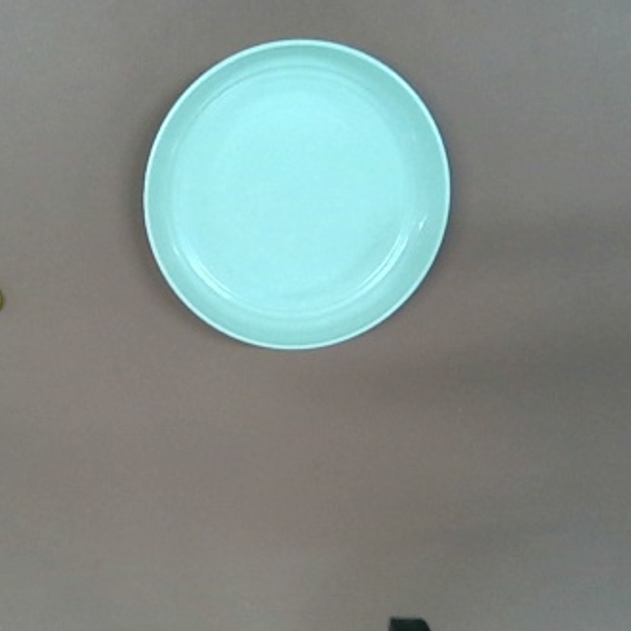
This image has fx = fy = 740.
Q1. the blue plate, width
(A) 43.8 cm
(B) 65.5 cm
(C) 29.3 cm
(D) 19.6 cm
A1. D

